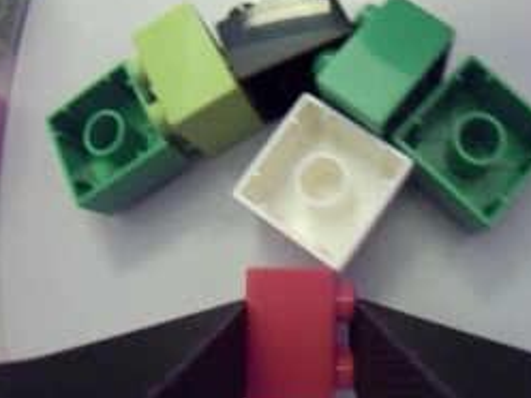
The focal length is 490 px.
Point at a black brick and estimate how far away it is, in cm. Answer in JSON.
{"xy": [283, 31], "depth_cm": 11.5}
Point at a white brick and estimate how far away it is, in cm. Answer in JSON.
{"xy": [320, 178], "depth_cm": 11.6}
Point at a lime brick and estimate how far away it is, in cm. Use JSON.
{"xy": [195, 75], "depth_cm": 11.6}
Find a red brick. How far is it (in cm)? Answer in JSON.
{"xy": [292, 341], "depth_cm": 10.3}
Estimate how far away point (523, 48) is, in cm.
13.7
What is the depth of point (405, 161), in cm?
11.1
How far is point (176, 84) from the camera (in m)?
0.116
